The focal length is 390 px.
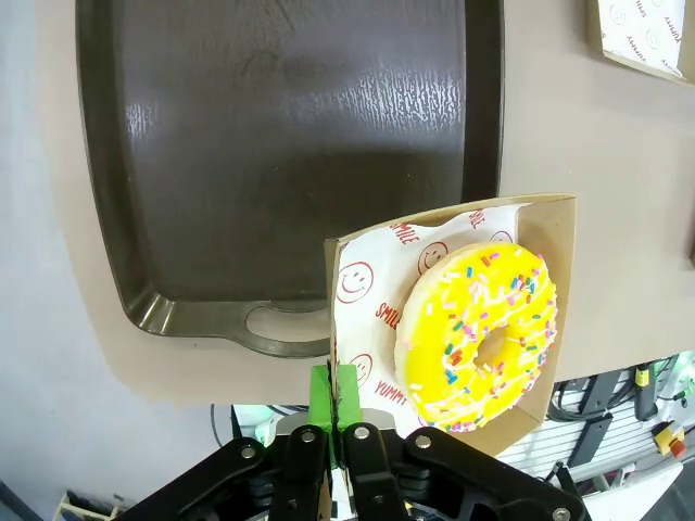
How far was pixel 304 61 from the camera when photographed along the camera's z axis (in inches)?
9.24

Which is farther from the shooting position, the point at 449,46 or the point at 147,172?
the point at 147,172

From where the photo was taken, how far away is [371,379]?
163 mm

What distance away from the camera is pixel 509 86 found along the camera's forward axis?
24.7 cm

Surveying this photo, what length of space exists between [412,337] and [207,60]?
221 mm

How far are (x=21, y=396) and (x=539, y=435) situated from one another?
2.12 m

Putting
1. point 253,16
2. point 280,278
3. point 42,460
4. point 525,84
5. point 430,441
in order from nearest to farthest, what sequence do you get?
point 430,441 < point 253,16 < point 525,84 < point 280,278 < point 42,460

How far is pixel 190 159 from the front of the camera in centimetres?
26.1

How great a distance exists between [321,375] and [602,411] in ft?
2.38

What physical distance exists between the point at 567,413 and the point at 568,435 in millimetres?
91

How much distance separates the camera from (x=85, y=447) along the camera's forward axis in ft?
4.93

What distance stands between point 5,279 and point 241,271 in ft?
0.91

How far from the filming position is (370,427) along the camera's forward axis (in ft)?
0.33

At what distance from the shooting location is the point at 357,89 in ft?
0.80

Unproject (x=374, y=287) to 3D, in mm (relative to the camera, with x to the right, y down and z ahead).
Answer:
(10, 8, 148)

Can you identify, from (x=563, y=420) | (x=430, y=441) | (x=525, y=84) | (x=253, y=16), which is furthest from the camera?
(x=563, y=420)

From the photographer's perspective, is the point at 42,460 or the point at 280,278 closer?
the point at 280,278

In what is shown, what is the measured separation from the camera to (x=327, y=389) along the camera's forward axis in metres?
0.12

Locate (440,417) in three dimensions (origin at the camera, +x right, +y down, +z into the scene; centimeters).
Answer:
(4.2, 6.9, 16.6)

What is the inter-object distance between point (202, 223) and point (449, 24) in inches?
8.95

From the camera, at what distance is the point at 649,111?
0.815 feet

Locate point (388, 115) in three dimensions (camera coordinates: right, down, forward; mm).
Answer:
(28, -101, 252)

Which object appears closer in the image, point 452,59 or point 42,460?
point 452,59
